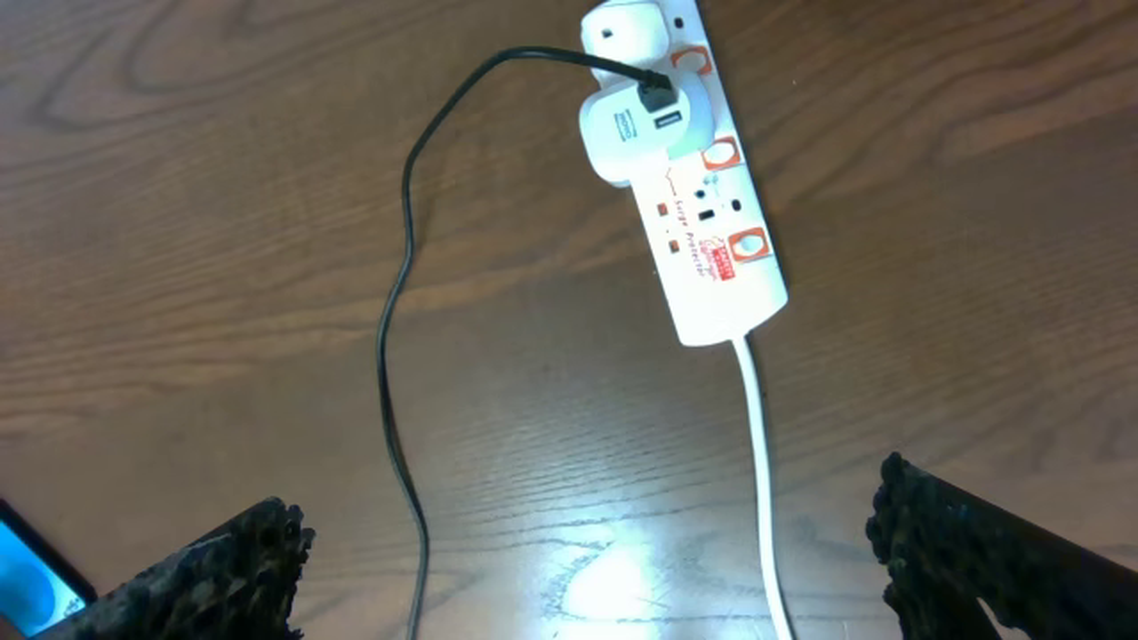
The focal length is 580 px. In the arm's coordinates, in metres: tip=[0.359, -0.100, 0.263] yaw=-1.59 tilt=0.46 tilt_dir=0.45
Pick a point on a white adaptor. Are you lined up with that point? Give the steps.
White adaptor: pixel (665, 152)
Spot straight below the gripper: (661, 367)
Gap right in the image: about 0.005 m
Gap up in the image: about 0.118 m
Image right, in the arm's axes = (cos(yaw), sin(yaw)) = (cos(-1.59), sin(-1.59)) = (-0.019, -1.000)
Image up, in the arm's axes = (-sin(yaw), cos(yaw)) = (1.000, -0.019)
Move = gap right * image right + gap up * image up = 0.005 * (-0.019, -1.000) + 0.118 * (1.000, -0.019) = (0.118, -0.007) m
Target = tip + move = (0.359, -0.100) + (0.118, -0.007) = (0.477, -0.107) m
Distance to move = sqrt(0.118^2 + (-0.007)^2) = 0.118 m
Lined up (within 0.02 m)? 0.118 >= 0.02, so no
